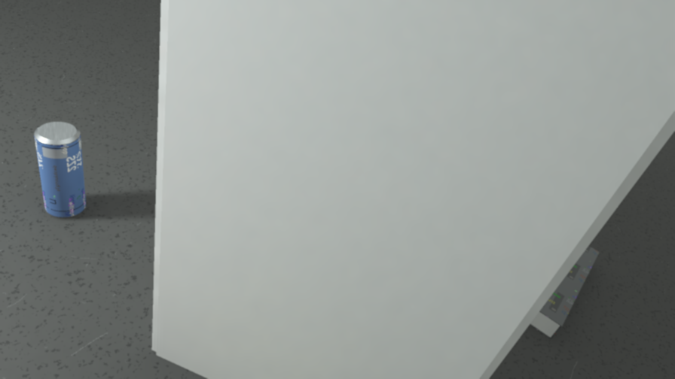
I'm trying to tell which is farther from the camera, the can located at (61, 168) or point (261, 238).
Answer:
The can located at (61, 168).
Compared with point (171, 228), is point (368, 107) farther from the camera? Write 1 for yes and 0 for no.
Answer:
0
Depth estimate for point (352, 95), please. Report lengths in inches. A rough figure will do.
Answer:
13 inches.
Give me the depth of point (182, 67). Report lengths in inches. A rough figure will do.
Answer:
14 inches.
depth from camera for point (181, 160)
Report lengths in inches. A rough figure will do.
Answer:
16 inches.
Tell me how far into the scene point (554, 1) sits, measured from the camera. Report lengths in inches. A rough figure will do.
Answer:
11 inches.
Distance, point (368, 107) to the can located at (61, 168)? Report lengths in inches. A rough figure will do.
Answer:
20 inches.
